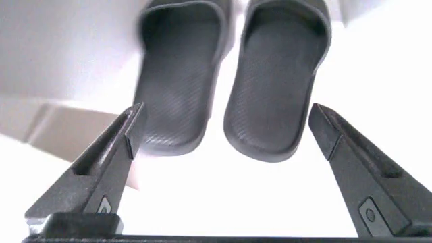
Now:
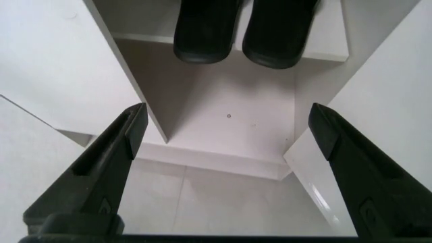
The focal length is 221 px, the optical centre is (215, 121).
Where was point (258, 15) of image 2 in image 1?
[246, 81]
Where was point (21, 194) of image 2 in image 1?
out of view
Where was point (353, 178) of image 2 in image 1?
on the gripper
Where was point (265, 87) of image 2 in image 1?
hidden
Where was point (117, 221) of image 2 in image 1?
on the gripper
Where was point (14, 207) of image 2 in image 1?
out of view
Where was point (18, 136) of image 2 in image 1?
out of view
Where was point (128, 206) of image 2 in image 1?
out of view
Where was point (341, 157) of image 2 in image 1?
on the gripper
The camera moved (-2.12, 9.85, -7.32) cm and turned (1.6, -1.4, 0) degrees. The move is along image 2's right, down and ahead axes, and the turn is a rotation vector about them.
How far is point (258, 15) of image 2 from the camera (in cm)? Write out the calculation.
In image 1: (246, 81)
Lens distortion: small
Corrected for the turn = (246, 81) rotated by (-1.6, 1.4, 0) degrees = (251, 87)
Shift in y = 87 - 15 = 72 px
Pixels from centre = 87 - 121 = -34 px
Depth = (focal length * move down - pixels from centre * move ahead) / shift = (221 * 9.85 - (-34) * (-7.32)) / 72 = (2176.85 - 248.88) / 72 = 1927.97 / 72 = 26.8 cm
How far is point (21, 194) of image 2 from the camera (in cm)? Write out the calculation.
In image 1: out of view, so can't triangulate
Depth ~ 52.1 cm
